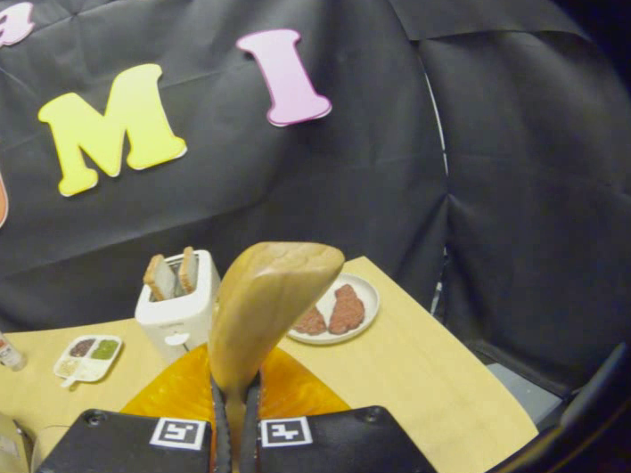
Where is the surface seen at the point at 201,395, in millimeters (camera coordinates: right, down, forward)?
(-37, 68, 85)

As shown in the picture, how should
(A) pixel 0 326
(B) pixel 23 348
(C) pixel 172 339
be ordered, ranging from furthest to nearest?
(A) pixel 0 326
(B) pixel 23 348
(C) pixel 172 339

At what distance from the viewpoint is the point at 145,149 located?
0.543 m

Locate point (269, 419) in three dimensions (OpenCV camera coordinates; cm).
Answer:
(-0.9, 6.3, 7.0)

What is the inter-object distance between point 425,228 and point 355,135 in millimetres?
397

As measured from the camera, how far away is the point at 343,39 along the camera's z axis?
2.000ft

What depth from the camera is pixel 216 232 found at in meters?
0.655

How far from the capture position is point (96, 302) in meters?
0.586

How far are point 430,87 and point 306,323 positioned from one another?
83.3 centimetres

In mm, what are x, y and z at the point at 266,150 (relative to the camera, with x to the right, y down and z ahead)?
(-107, -225, 631)

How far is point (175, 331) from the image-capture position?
34.7 centimetres

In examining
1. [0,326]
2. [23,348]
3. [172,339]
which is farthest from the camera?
[0,326]

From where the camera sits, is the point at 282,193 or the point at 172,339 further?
the point at 282,193

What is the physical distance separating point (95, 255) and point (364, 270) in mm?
656

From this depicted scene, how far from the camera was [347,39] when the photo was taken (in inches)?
24.10

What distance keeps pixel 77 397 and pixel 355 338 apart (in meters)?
0.532

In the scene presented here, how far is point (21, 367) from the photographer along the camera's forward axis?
32.3cm

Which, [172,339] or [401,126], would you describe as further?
[401,126]

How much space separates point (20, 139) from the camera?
37.9cm

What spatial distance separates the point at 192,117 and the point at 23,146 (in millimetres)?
468

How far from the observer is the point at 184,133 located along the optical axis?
563 millimetres

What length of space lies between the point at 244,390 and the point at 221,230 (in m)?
0.602
